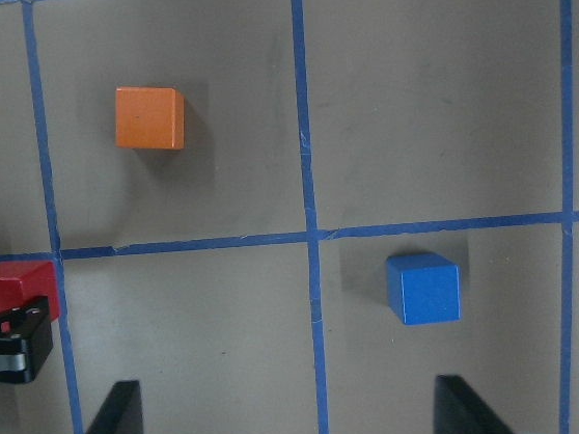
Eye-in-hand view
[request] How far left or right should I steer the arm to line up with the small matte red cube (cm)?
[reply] left: 19
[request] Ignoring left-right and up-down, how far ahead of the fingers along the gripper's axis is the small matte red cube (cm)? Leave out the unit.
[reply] 19
